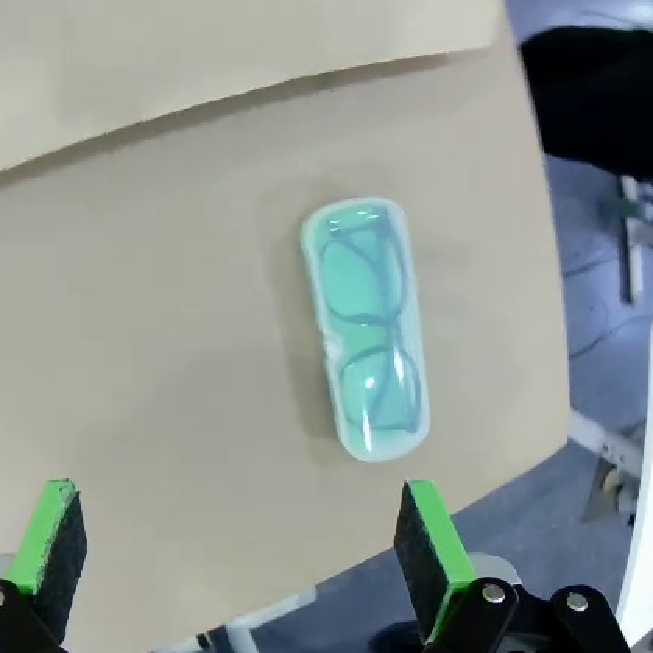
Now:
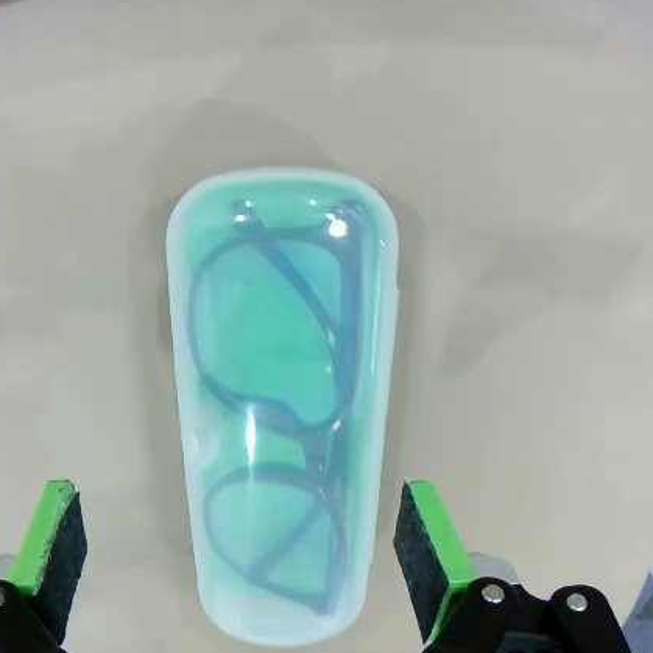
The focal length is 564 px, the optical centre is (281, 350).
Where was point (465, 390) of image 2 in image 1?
[446, 292]
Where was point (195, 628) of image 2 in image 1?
[333, 500]
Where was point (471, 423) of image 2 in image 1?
[452, 309]
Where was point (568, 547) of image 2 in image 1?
[520, 374]
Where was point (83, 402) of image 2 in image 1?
[260, 354]
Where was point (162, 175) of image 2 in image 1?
[291, 214]
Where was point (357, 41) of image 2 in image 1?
[368, 132]
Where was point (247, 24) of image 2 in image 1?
[319, 131]
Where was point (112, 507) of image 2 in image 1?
[280, 420]
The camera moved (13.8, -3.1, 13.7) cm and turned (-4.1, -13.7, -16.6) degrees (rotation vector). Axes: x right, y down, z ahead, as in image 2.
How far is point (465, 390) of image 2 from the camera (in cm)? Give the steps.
In image 1: (446, 292)
Lens distortion: too large to triangulate
Depth ≈ 18.7 cm
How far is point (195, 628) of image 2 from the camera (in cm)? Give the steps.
In image 1: (333, 500)
Lens distortion: too large to triangulate
Depth ≈ 23.6 cm
